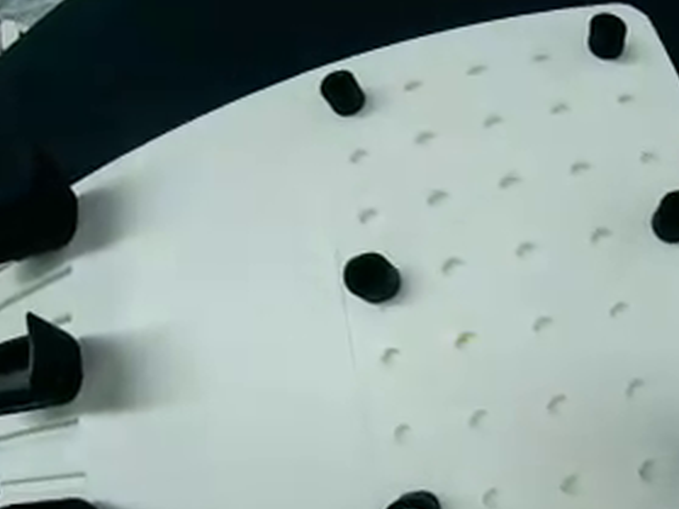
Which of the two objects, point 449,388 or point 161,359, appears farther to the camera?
point 161,359

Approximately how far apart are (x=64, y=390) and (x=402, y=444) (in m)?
0.116

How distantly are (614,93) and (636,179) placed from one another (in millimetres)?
28

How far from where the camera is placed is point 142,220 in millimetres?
176

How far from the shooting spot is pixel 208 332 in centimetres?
15.2

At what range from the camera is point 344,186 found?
14.9cm

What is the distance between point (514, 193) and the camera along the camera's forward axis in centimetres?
13.0

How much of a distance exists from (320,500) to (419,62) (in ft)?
0.435

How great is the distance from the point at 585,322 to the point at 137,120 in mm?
189

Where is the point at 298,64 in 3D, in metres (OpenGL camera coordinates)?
(-0.016, 0.071, -0.181)

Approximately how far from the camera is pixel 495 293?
124 mm

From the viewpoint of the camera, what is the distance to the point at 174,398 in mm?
151

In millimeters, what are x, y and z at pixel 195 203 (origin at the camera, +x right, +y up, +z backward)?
(-48, 18, -168)

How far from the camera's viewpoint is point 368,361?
131 mm

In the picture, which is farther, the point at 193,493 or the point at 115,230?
the point at 115,230

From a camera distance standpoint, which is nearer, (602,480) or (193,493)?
(602,480)

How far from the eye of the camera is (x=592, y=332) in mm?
113

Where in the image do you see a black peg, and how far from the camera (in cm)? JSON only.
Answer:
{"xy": [422, 505], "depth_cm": 10.8}
